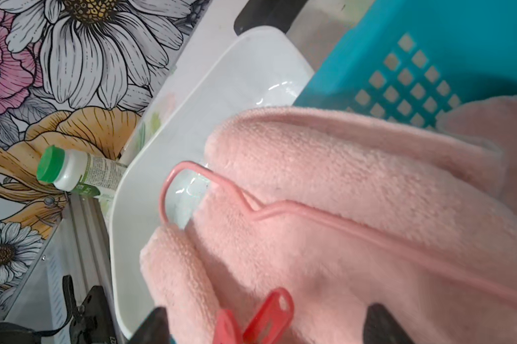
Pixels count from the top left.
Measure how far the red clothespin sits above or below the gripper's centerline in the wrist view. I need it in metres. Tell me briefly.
About 0.046 metres down.

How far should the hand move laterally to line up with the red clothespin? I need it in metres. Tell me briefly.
Estimate: 0.009 metres to the left.

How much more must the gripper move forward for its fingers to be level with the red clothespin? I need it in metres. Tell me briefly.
Approximately 0.023 metres.

